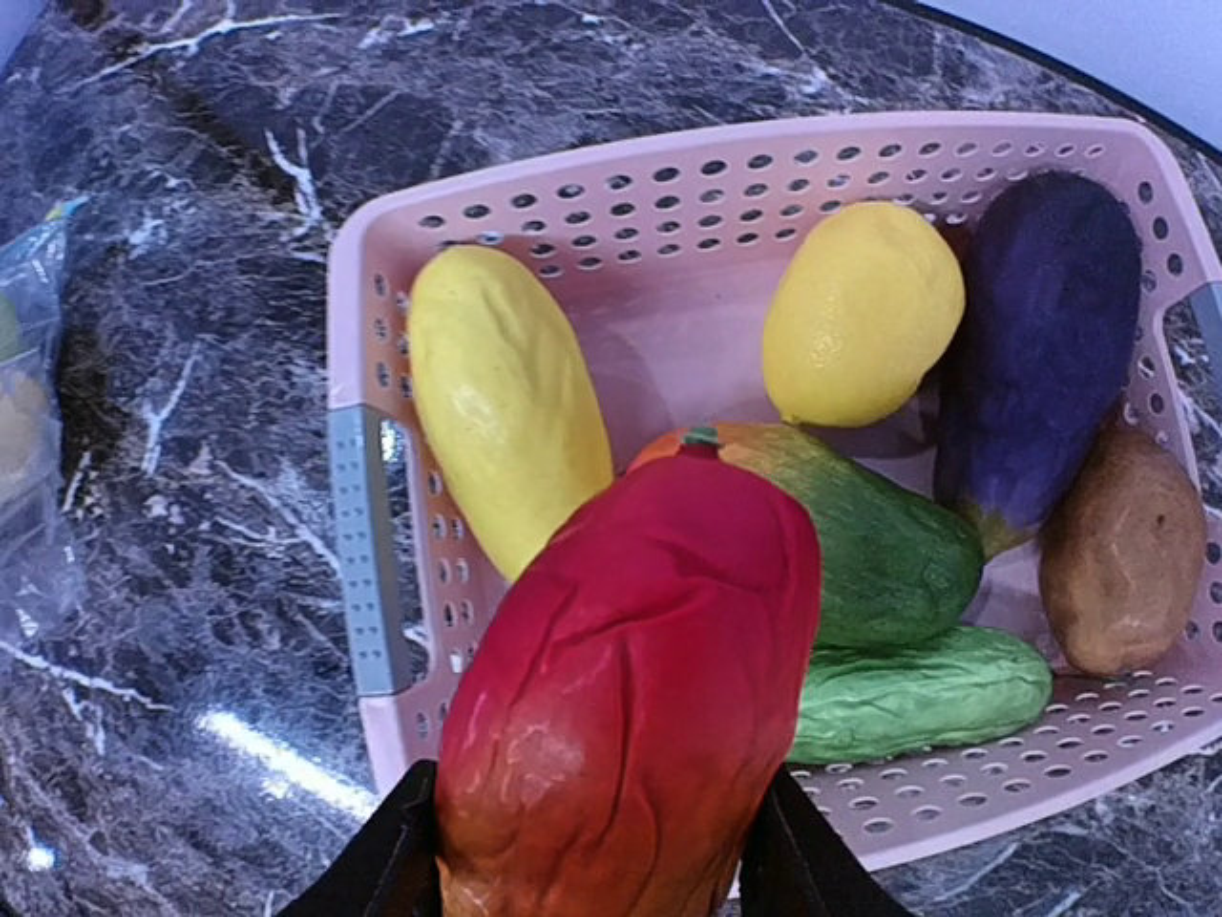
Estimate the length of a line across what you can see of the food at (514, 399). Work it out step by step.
Real size ≈ 5.2 cm
Edge pixels: (427, 433), (589, 372)
Apparent size = √((589 - 427)² + (433 - 372)²) = 173 px
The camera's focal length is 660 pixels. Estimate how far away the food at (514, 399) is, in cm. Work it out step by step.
Depth = focal length × real size / apparent size = 660 × 5.2 / 173 = 19.8 cm
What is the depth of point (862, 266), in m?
0.189
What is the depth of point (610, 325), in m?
0.250
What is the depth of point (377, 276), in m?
0.186
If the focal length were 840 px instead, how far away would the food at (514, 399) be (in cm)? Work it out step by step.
Depth = focal length × real size / apparent size = 840 × 5.2 / 173 = 25.2 cm
